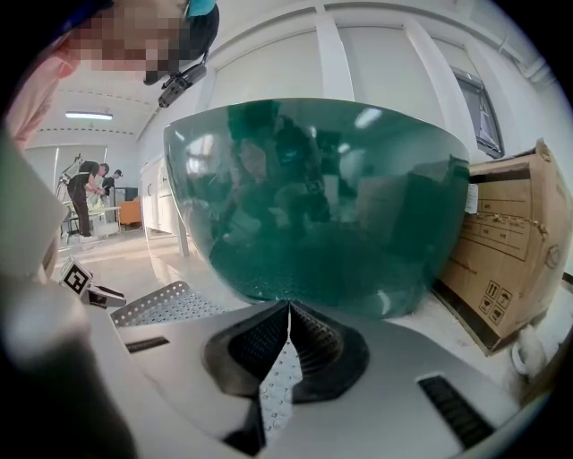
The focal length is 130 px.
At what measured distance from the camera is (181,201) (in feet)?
1.190

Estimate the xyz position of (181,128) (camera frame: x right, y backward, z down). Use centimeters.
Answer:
(-29.6, -26.2, -28.8)

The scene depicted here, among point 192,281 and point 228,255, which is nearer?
point 228,255

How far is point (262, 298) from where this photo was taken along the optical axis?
1.318ft

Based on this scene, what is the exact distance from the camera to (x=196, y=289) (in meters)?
0.470

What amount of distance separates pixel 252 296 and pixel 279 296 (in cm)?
9.9

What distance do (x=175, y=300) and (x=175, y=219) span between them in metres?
0.635

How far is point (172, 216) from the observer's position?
2.566 ft

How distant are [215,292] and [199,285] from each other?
0.101 m

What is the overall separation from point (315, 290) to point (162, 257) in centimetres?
102.9

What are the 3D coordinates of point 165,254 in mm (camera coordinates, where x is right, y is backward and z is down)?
(-924, -809, 161)

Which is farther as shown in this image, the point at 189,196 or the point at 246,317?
the point at 189,196

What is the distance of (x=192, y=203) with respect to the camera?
1.124 ft

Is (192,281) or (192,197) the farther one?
(192,281)

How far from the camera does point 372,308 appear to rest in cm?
31.8

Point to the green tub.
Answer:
(321, 207)

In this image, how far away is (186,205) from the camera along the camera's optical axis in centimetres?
35.7

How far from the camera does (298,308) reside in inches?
3.69
